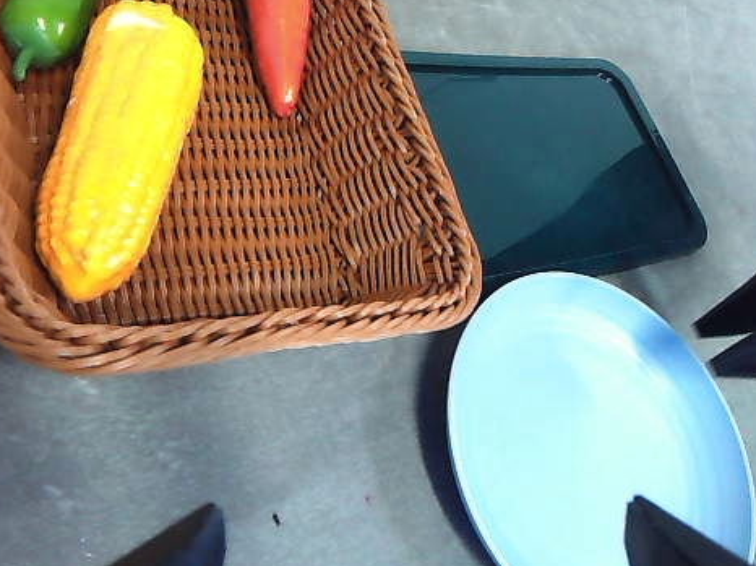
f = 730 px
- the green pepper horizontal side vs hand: left
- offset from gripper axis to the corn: 115 mm to the left; 52 mm up
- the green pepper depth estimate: 302 mm
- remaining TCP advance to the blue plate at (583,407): 269 mm
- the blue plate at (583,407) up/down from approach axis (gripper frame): 108 mm down
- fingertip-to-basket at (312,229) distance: 260 mm
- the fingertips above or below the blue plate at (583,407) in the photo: below
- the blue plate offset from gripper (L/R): 86 mm to the right
